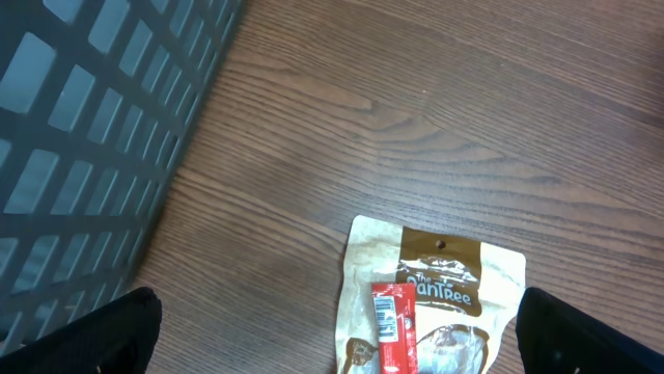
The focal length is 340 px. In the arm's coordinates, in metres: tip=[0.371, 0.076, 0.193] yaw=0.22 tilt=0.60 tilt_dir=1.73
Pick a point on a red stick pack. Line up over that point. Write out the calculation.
Red stick pack: pixel (392, 294)
Where the gripper would land: (323, 260)
Error right in the picture ≈ 0.053 m
Error up in the picture ≈ -0.023 m
Picture right, in the arm's axes = (cos(yaw), sin(yaw)) = (cos(0.22), sin(0.22)) = (0.976, 0.218)
Picture up, in the arm's axes = (-sin(yaw), cos(yaw)) = (-0.218, 0.976)
Move = error right * picture right + error up * picture up = 0.053 * (0.976, 0.218) + (-0.023) * (-0.218, 0.976) = (0.057, -0.011) m
Target = tip + move = (0.371, 0.076) + (0.057, -0.011) = (0.428, 0.065) m
Distance to move = sqrt(0.057^2 + (-0.011)^2) = 0.058 m
Already lined up (within 0.02 m)? 0.058 >= 0.02, so no
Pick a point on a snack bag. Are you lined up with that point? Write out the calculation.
Snack bag: pixel (467, 274)
Where the gripper would land: (323, 260)
Error right in the picture ≈ 0.119 m
Error up in the picture ≈ -0.010 m
Picture right, in the arm's axes = (cos(yaw), sin(yaw)) = (cos(0.22), sin(0.22)) = (0.976, 0.218)
Picture up, in the arm's axes = (-sin(yaw), cos(yaw)) = (-0.218, 0.976)
Move = error right * picture right + error up * picture up = 0.119 * (0.976, 0.218) + (-0.010) * (-0.218, 0.976) = (0.118, 0.016) m
Target = tip + move = (0.371, 0.076) + (0.118, 0.016) = (0.489, 0.092) m
Distance to move = sqrt(0.118^2 + 0.016^2) = 0.119 m
Lined up (within 0.02 m)? 0.119 >= 0.02, so no
